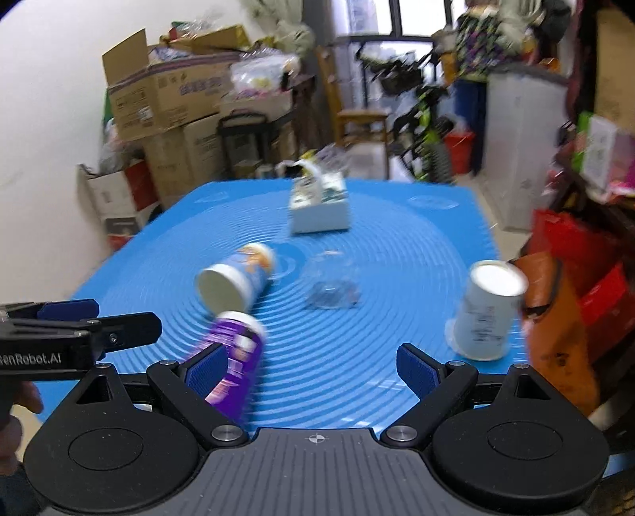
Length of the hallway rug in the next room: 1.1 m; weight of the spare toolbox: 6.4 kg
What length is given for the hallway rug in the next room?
The hallway rug's length is given as 1.1 m.
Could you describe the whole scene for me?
A black gripper reaches over a table covered by a bright blue mat with a ring pattern, where a purple container, two pale cups or tubs, a small clear object and a white tissue box are spread out. Behind the table is a cluttered room with stacked cardboard boxes, a wooden chair and a bicycle near a window. Red bags and an orange-brown bag sit on the right.
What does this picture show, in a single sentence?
It shows a black robotic gripper in front of a blue-covered table holding a few containers and a tissue box, in a cluttered room.
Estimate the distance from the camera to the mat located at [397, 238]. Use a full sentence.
The mat located at [397, 238] appears at a camera distance of 41.0 cm.
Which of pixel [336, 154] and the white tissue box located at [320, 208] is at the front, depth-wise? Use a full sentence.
Between the white tissue box located at [320, 208] and pixel [336, 154], the nearer to the camera turns out to be the white tissue box located at [320, 208].
